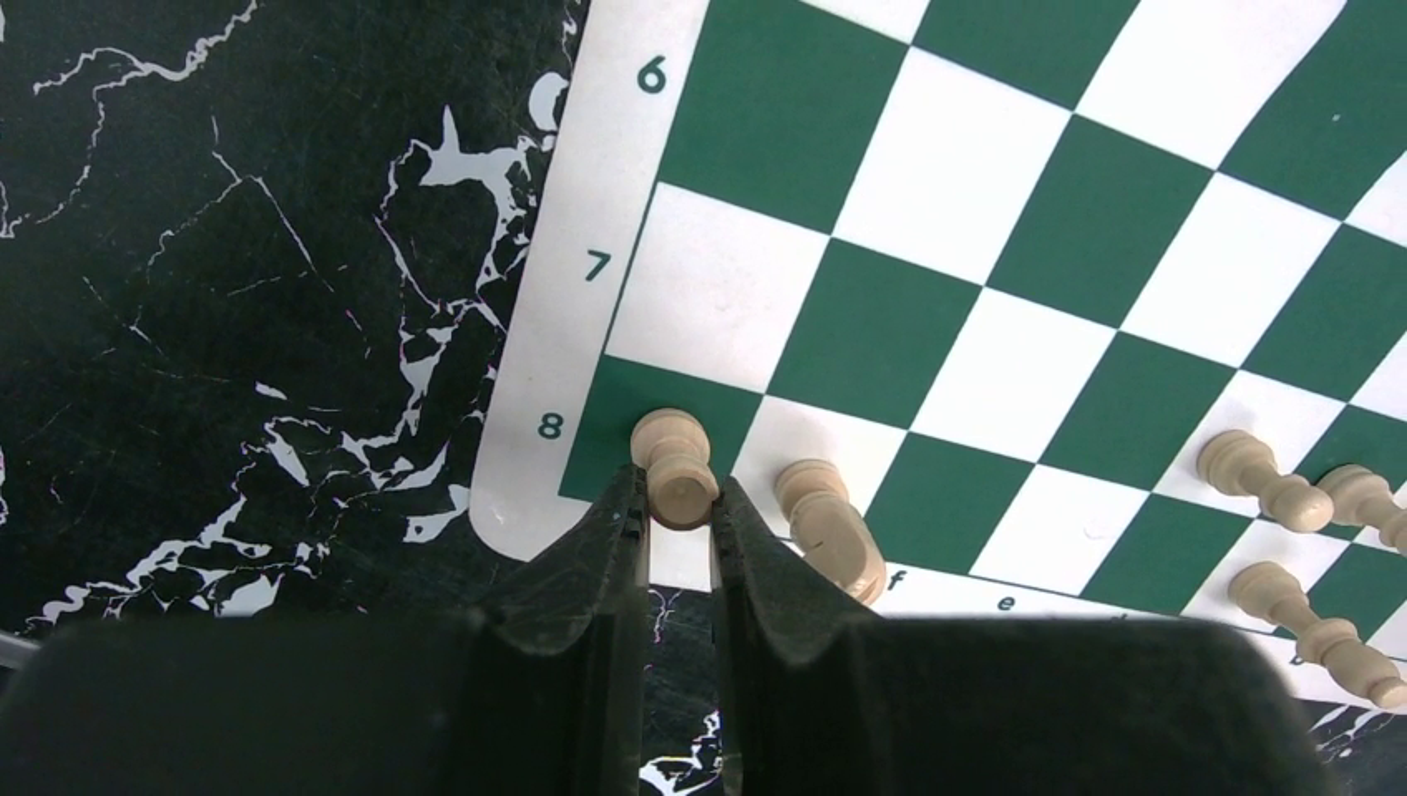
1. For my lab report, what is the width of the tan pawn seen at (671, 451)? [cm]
Looks like 1.3 cm.
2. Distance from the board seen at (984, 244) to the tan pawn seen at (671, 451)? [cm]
Close to 7.8 cm.
